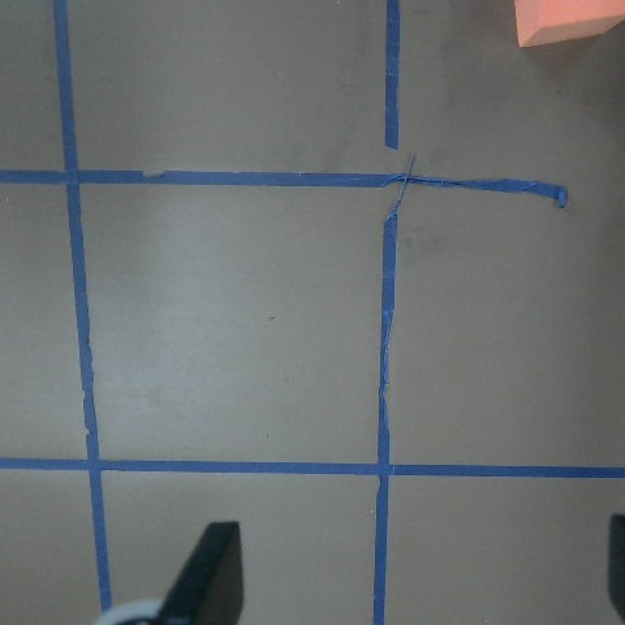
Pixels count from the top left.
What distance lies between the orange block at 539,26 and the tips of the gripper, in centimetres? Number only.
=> 35.1
